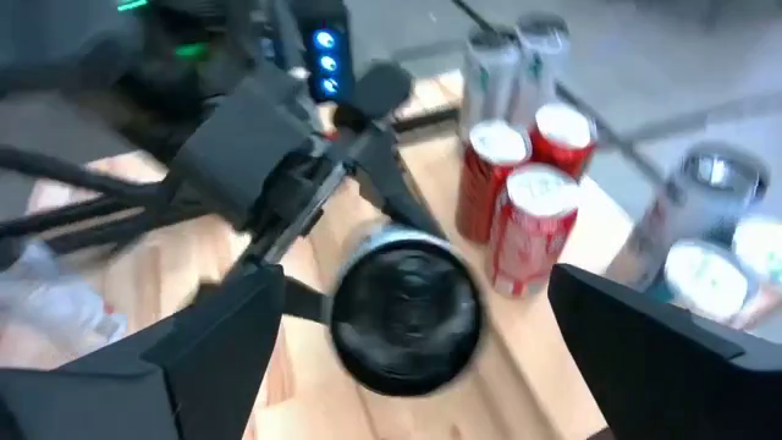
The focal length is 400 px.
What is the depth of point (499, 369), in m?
0.396
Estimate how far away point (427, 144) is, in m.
0.559
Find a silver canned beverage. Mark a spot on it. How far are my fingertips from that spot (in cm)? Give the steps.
Where the fingertips would meet: pixel (426, 283), depth ≈ 10.9 cm
Silver canned beverage: pixel (493, 54), depth ≈ 41.3 cm
Forward = object depth − fingertip depth = 41.3 − 10.9 = 30.4 cm
Right of the fingertips ≈ 9.9 cm
Down from the fingertips ≈ -18.6 cm
Total distance = √(forward² + right² + down²) = √(30.4² + 9.9² + (-18.6)²) = 37.0 cm
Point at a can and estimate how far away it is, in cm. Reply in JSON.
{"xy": [497, 150], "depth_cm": 35.8}
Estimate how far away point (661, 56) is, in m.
2.325
